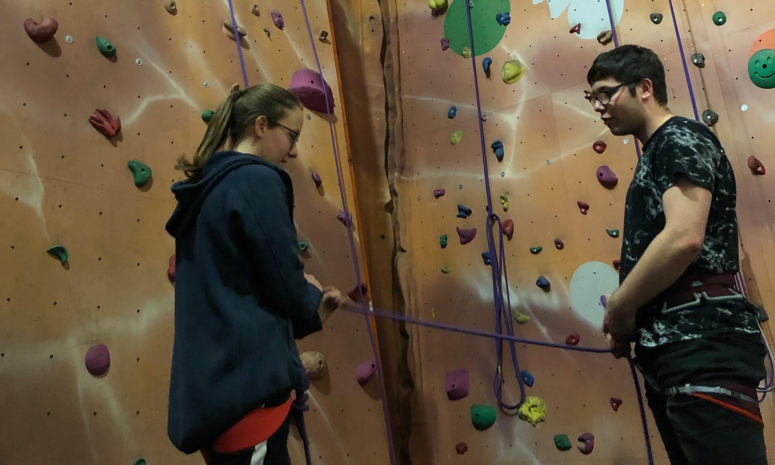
### Tell me how far into the scene the navy blue hooded jacket seen at (234, 295) sits, measured from the camera.
a) 293 cm
b) 165 cm
c) 93 cm
b) 165 cm

### The black t-shirt seen at (720, 228) vs the spot at pixel (118, 122): is the first one nearer the camera?
a) No
b) Yes
b) Yes

### What distance is there between the black t-shirt seen at (720, 228) and the navy blue hooded jacket seen at (234, 295)?
a) 67 cm
b) 128 cm
c) 35 cm
d) 18 cm
b) 128 cm

